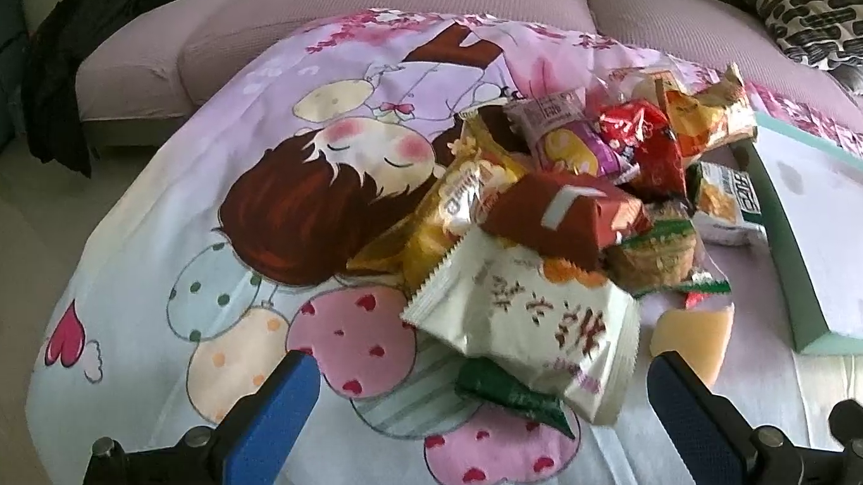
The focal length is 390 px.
At full length, the white packet measures close to 89 millimetres.
In terms of distance to the camera, between the white packet and the teal box the larger belongs to the teal box.
